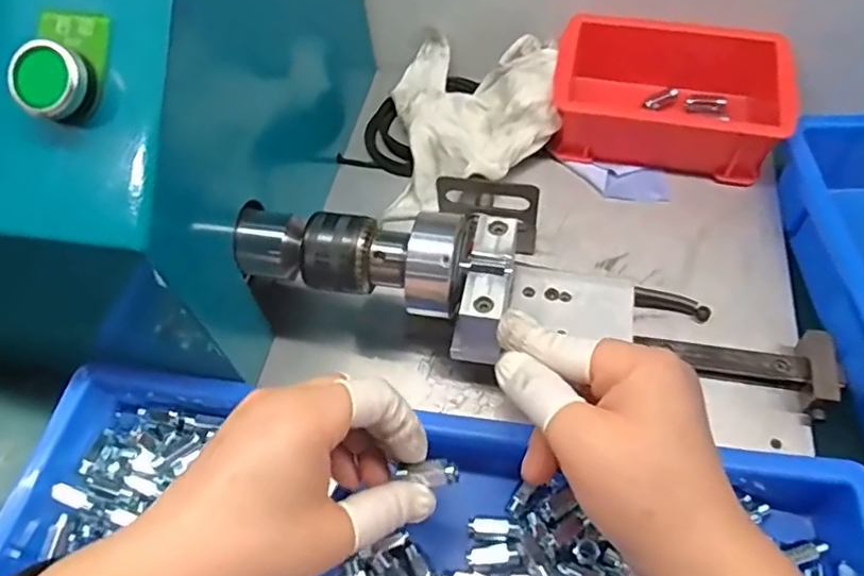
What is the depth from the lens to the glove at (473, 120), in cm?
45.0
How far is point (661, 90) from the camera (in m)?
0.408
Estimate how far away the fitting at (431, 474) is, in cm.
28.2
